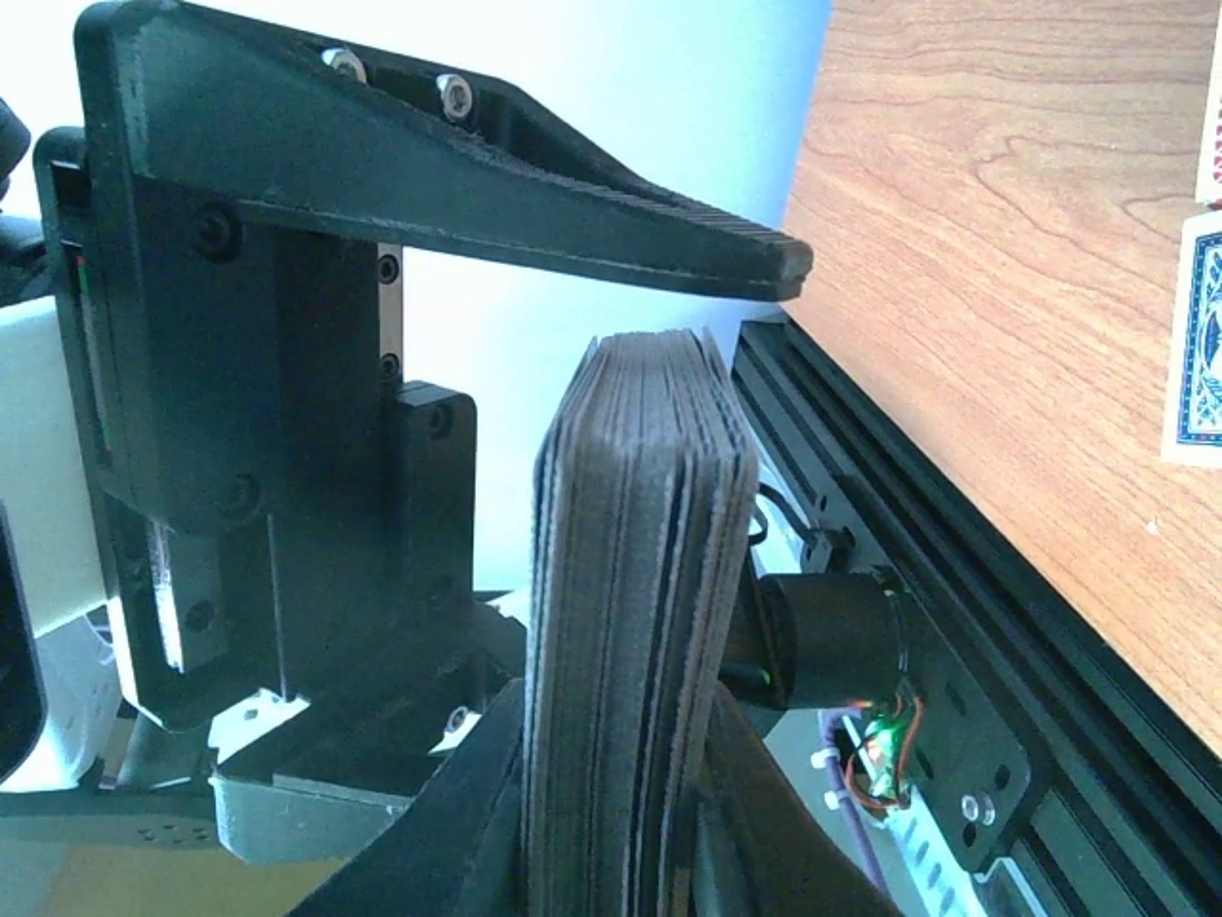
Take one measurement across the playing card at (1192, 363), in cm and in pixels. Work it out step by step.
Physical size: about 6.4 cm
Endpoints: (1192, 218), (1192, 463)
Size in pixels = 463 - 218 = 245 px
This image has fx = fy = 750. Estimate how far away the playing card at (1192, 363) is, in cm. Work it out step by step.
Distance = focal length * physical size / size in pixels = 750 * 6.4 / 245 = 19.6 cm
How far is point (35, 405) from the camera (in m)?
0.113
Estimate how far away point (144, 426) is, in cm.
10.4
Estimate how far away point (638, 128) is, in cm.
50.9
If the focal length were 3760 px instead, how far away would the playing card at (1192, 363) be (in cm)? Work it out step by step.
Distance = focal length * physical size / size in pixels = 3760 * 6.4 / 245 = 98.2 cm
